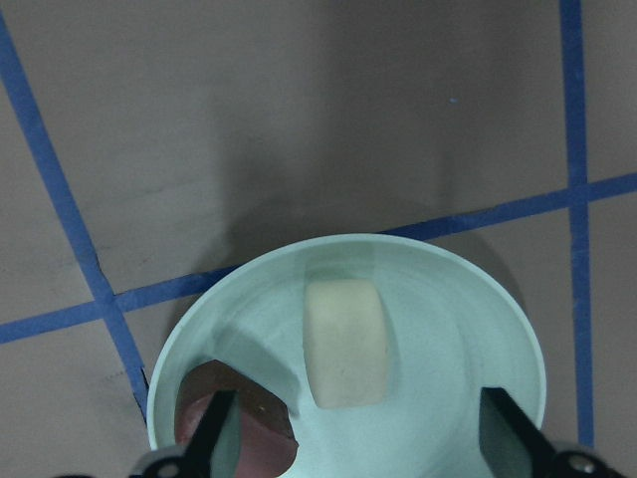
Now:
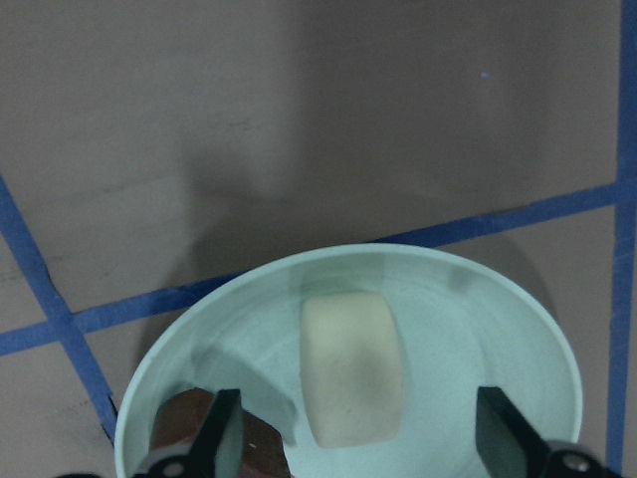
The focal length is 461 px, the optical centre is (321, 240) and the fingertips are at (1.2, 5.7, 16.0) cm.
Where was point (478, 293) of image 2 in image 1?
[454, 281]
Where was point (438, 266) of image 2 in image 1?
[420, 256]
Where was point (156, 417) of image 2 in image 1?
[182, 384]
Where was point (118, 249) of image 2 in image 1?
[156, 240]
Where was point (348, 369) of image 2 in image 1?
[342, 342]
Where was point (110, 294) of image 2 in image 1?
[147, 278]
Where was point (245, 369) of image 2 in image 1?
[256, 346]
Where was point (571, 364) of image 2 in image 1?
[535, 345]
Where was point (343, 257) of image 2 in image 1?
[339, 245]
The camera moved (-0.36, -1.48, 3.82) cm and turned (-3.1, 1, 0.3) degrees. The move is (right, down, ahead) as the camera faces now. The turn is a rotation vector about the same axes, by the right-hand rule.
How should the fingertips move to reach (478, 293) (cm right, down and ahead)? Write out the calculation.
Match in image 1: (454, 281)
Lens distortion: small
Corrected for the turn = (454, 281) rotated by (3.1, -1, -0.3) degrees = (445, 255)
Shift in y = 255 - 293 = -38 px
Pixels from centre = 255 - 240 = 15 px
Depth = (focal length * move down - pixels from centre * move ahead) / shift = (461 * (-1.48) - 15 * 3.82) / (-38) = (-682.28 - 57.3) / (-38) = -739.58 / (-38) = 19.5 cm
Right of the camera = (x - centre x) * depth / focal length = (478 - 321) * 19.5 / 461 = 6.6 cm
Down from the camera = (y - centre y) * depth / focal length = (293 - 240) * 19.5 / 461 = 2.2 cm
From the fingertips = (right, down, depth) - fingertips = (6.6, 2.2, 19.5) - (1.2, 5.7, 16.0) = (5.4, -3.5, 3.5) cm
Between the fingers? no
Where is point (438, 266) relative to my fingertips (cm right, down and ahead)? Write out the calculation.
Match in image 1: (420, 256)
Lens distortion: small
Corrected for the turn = (420, 256) rotated by (3.1, -1, -0.3) degrees = (412, 231)
Shift in y = 231 - 266 = -35 px
Pixels from centre = 231 - 240 = -9 px
Depth = (focal length * move down - pixels from centre * move ahead) / shift = (461 * (-1.48) - (-9) * 3.82) / (-35) = (-682.28 - (-34.38)) / (-35) = -647.9 / (-35) = 18.5 cm
Right of the camera = (x - centre x) * depth / focal length = (438 - 321) * 18.5 / 461 = 4.7 cm
Down from the camera = (y - centre y) * depth / focal length = (266 - 240) * 18.5 / 461 = 1.0 cm
From the fingertips = (right, down, depth) - fingertips = (4.7, 1.0, 18.5) - (1.2, 5.7, 16.0) = (3.5, -4.7, 2.5) cm
Between the fingers? no
